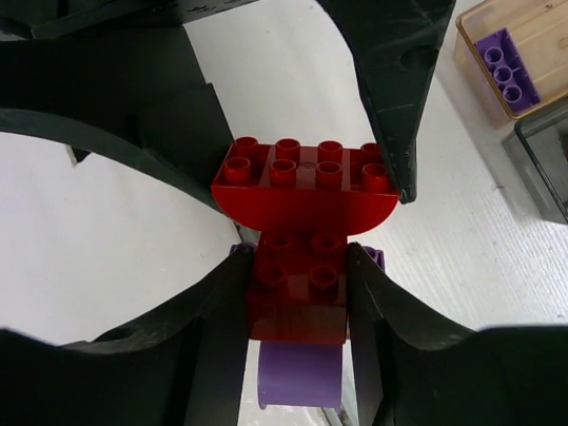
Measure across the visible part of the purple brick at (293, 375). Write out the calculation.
Real size ≈ 3.0 cm
Edge pixels: (258, 374), (341, 378)
Size in pixels = √((341 − 258)² + (378 − 374)²) = 83 px
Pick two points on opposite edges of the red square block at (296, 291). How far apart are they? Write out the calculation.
Real size ≈ 3.5 cm
Edge pixels: (296, 234), (296, 341)
Size in pixels = 341 − 234 = 107 px
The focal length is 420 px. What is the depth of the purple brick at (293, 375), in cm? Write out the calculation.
Depth = focal length × real size / size in pixels = 420 × 3.0 / 83 = 15.2 cm
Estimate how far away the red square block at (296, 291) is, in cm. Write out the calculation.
Depth = focal length × real size / size in pixels = 420 × 3.5 / 107 = 13.7 cm
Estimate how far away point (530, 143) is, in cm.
32.1
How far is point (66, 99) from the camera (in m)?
0.099
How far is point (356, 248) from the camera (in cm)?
13.5
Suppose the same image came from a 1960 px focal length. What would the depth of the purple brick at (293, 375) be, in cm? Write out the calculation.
Depth = focal length × real size / size in pixels = 1960 × 3.0 / 83 = 70.8 cm
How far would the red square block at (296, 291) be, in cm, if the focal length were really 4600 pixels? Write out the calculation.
Depth = focal length × real size / size in pixels = 4600 × 3.5 / 107 = 150.5 cm
